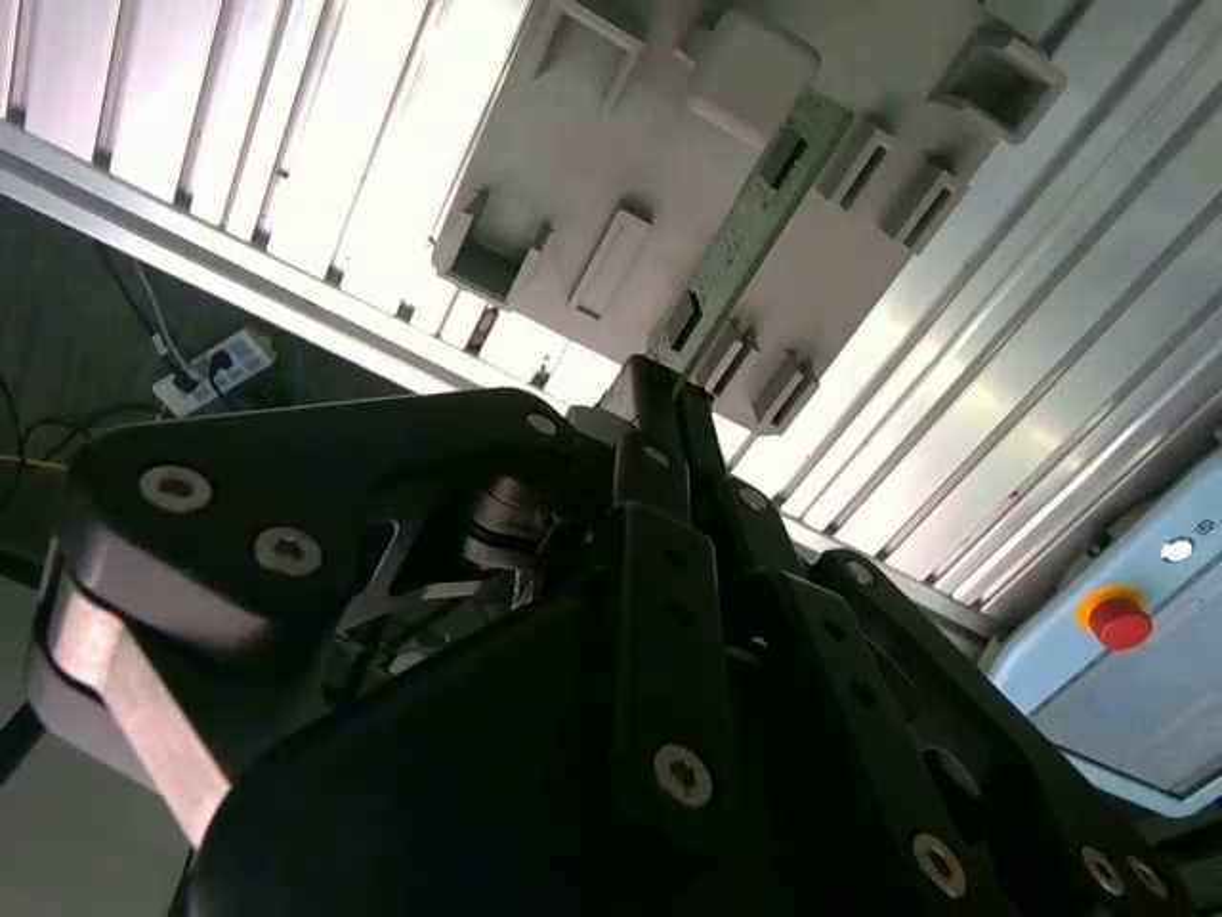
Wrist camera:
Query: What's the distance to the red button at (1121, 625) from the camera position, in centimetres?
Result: Looks like 41.8 centimetres.
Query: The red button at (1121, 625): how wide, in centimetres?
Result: Something like 2.9 centimetres.
